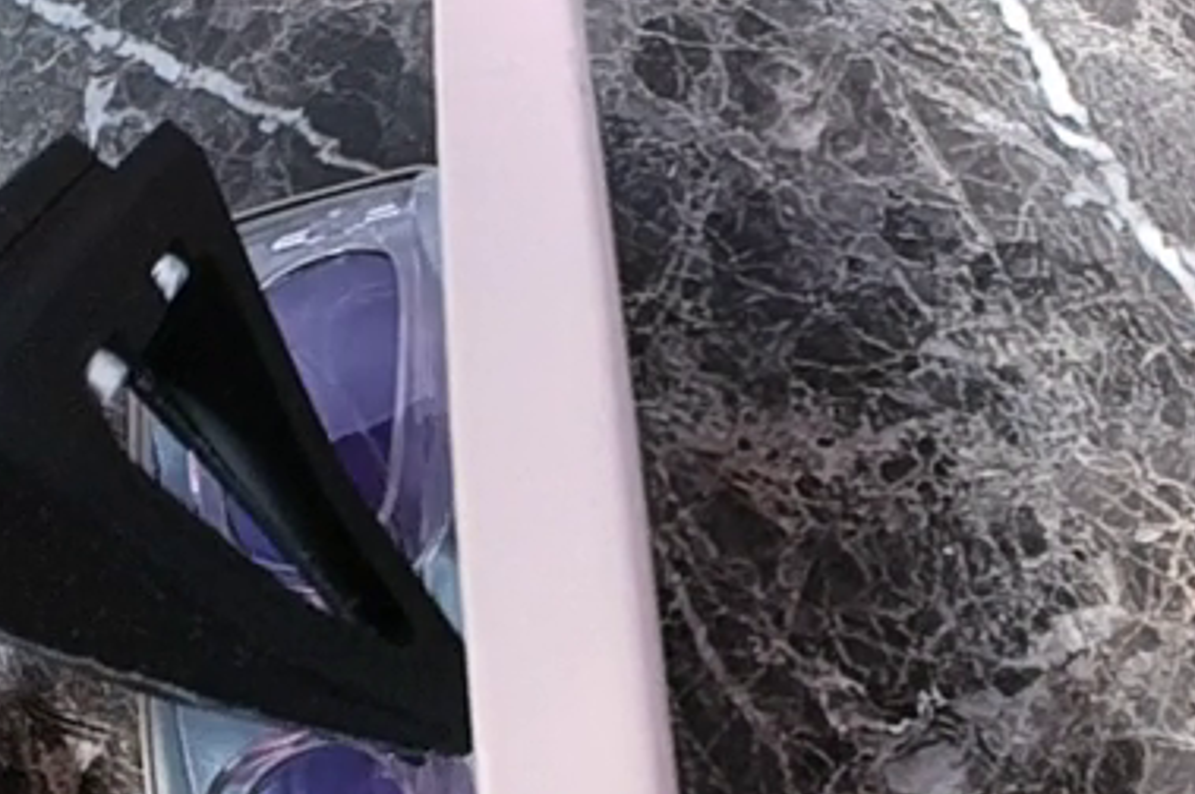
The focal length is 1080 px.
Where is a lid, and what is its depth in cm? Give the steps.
Pixel: (565, 524)
Opposite edges: (461, 572), (652, 550)
Size in pixels = √((652 - 461)² + (572 - 550)²) = 192 px
Physical size ≈ 1.5 cm
Distance from the camera = focal length · physical size / size in pixels = 1080 · 1.5 / 192 = 8.4 cm
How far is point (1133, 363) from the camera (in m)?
0.16
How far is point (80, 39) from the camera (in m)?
0.22
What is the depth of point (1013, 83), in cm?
17.4
